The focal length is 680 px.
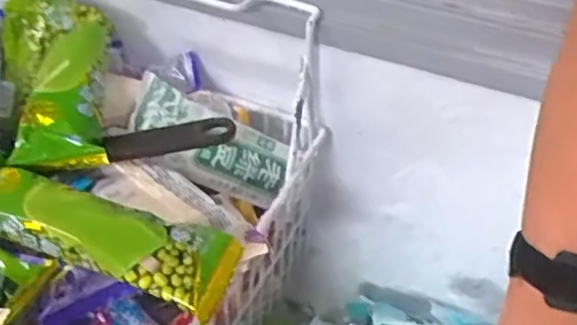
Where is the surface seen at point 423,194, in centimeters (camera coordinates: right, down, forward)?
(11.8, 2.9, 59.7)

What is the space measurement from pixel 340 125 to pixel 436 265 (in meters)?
0.170

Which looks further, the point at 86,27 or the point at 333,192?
the point at 333,192

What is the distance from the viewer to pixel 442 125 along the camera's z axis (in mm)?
542

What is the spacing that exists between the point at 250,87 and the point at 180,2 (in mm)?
93

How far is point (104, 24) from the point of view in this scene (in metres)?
0.563

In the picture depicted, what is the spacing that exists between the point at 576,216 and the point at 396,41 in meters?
0.201

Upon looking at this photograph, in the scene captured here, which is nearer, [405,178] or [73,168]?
[73,168]

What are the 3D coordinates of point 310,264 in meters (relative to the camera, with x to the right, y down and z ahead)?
(0.023, 0.105, 0.700)

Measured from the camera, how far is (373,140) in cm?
57.4

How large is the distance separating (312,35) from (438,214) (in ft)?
0.659

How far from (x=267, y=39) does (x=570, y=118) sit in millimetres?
271

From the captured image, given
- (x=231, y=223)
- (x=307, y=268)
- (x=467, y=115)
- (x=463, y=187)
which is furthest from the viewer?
(x=307, y=268)

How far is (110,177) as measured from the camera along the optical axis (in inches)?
19.05

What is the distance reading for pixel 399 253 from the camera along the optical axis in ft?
2.127

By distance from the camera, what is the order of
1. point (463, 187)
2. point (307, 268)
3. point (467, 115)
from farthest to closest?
point (307, 268), point (463, 187), point (467, 115)

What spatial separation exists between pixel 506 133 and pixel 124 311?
31.5cm

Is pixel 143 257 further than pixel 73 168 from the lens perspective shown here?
No

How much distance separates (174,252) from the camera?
415 mm

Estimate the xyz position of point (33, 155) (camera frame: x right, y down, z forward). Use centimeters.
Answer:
(-17.5, -0.5, 46.6)

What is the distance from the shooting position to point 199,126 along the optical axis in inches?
20.22

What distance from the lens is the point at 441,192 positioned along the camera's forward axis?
591mm

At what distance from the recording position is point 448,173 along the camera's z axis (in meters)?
0.576
